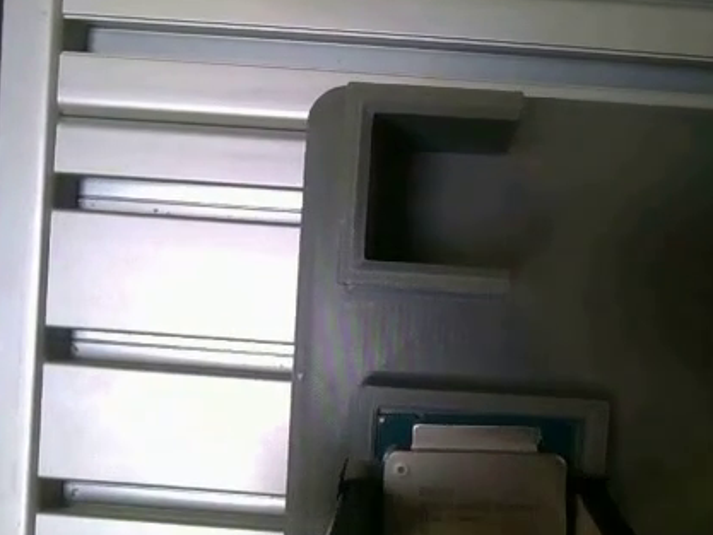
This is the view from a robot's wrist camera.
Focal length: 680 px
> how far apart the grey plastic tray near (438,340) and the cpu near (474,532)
4.5 cm
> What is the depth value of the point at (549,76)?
16.9 cm
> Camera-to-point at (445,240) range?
16.4 cm
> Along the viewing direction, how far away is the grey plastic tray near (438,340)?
16.3 cm
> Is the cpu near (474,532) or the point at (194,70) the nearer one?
The cpu near (474,532)
